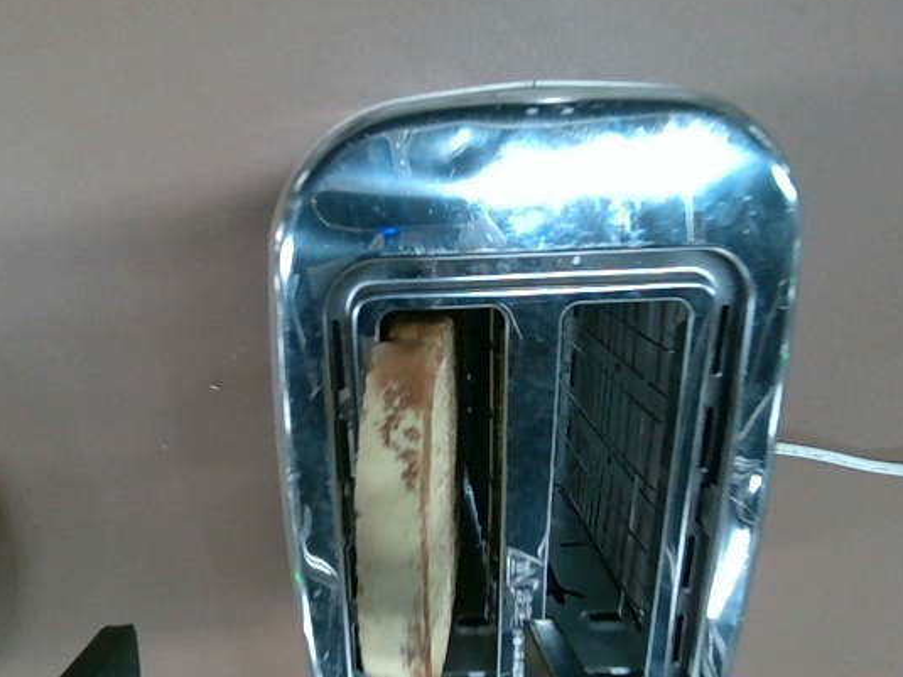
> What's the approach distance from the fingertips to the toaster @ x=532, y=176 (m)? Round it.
Roughly 0.02 metres.
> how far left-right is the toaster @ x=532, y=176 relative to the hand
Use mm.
Approximately 52 millimetres right.
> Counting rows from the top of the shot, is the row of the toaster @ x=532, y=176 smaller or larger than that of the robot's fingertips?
The row number is smaller for the toaster @ x=532, y=176.
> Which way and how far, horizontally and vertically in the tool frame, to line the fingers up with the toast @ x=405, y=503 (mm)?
The sideways and vertical offset from the gripper's axis to the toast @ x=405, y=503 is 19 millimetres right and 32 millimetres up.
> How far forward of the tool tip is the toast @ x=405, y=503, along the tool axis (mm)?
6 millimetres in the pointing direction.
